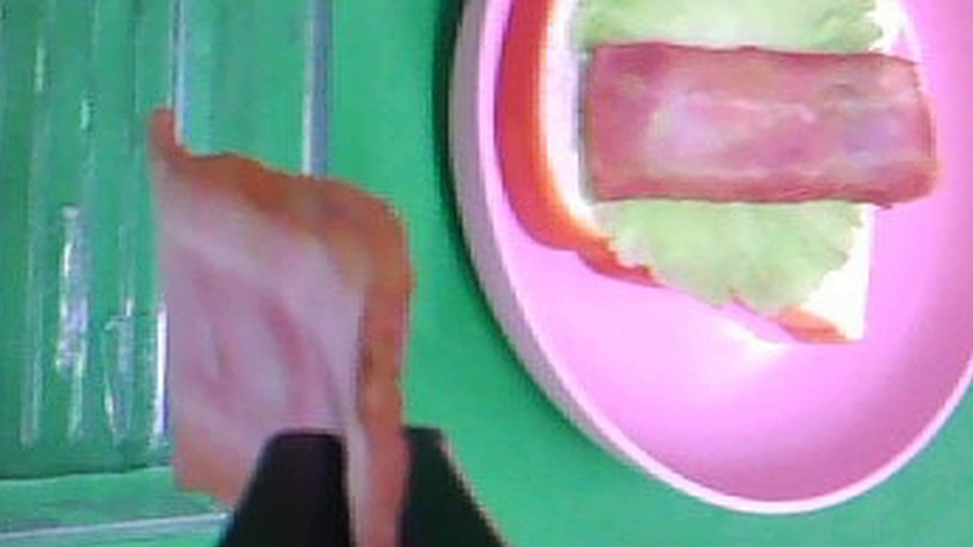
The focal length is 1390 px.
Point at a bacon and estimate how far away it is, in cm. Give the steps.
Pixel: (709, 125)
Edges: (757, 201), (760, 49)
Size in pixels = √((760 - 757)² + (201 - 49)²) = 152 px
Real size ≈ 4.3 cm
Depth = focal length · real size / size in pixels = 1390 · 4.3 / 152 = 39.3 cm
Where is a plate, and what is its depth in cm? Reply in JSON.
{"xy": [754, 421], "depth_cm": 41.0}
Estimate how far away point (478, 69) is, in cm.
34.8
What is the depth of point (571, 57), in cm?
36.6
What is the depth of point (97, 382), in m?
0.32
